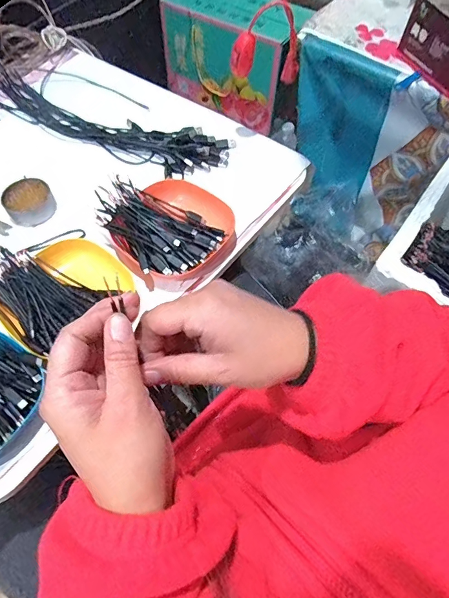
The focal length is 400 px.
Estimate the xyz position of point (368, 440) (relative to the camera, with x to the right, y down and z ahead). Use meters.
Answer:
(0.107, 0.106, 0.304)

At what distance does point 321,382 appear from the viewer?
10.71 inches

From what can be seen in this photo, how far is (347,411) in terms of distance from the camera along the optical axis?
10.51 inches

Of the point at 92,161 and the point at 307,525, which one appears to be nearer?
the point at 307,525

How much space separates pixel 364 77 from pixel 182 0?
1.565ft

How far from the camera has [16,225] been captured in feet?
1.743

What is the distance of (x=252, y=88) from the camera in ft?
3.121

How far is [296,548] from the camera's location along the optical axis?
23.8cm

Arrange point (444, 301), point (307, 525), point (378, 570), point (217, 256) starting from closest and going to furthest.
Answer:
point (378, 570)
point (307, 525)
point (217, 256)
point (444, 301)

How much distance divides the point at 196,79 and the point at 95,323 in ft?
3.123

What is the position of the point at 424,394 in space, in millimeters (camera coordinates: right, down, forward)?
(141, 68, 290)

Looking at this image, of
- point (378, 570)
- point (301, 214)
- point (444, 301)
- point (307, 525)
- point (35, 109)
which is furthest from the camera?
point (301, 214)

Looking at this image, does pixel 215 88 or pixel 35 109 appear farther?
pixel 215 88

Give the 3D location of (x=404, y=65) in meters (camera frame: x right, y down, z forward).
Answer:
(0.297, -0.386, 0.678)

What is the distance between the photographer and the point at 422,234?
0.647 m

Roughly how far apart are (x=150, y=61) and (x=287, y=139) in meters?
0.396

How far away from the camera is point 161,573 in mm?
210

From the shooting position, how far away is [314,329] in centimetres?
28.0

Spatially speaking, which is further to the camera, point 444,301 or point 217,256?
point 444,301

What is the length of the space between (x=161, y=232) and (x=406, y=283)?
352 mm

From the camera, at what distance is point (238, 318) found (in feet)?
0.861

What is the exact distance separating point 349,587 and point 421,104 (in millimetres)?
719

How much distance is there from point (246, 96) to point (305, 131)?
0.214m
